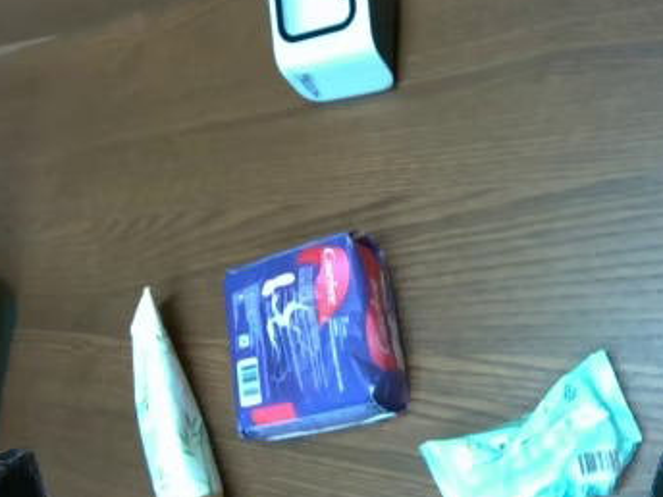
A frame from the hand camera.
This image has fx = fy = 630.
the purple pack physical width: 125 mm
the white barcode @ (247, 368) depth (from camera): 458 mm
